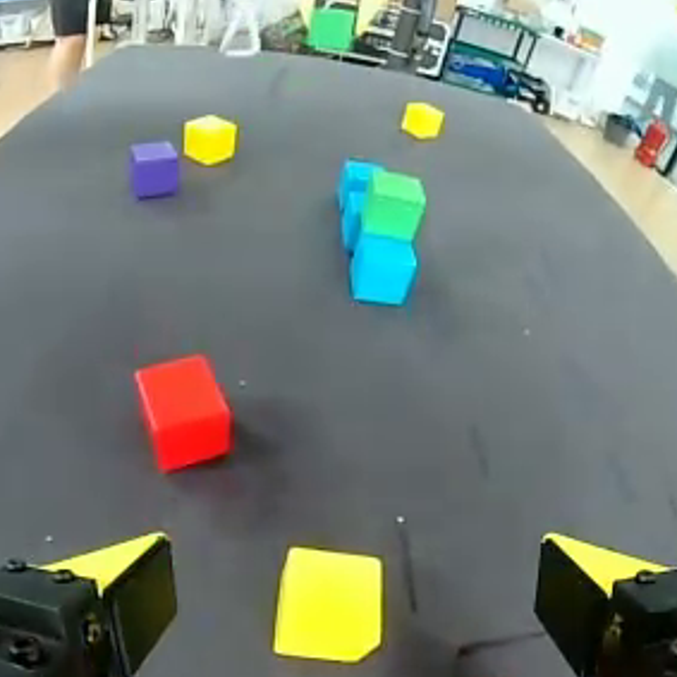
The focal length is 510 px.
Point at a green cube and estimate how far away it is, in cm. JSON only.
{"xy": [393, 204], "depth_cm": 26.7}
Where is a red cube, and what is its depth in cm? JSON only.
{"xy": [185, 407], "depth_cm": 17.6}
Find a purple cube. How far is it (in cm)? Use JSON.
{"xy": [154, 161], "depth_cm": 30.0}
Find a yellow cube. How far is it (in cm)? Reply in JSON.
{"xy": [328, 592], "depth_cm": 14.2}
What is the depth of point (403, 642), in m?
0.163
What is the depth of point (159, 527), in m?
0.171
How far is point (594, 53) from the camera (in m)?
3.692
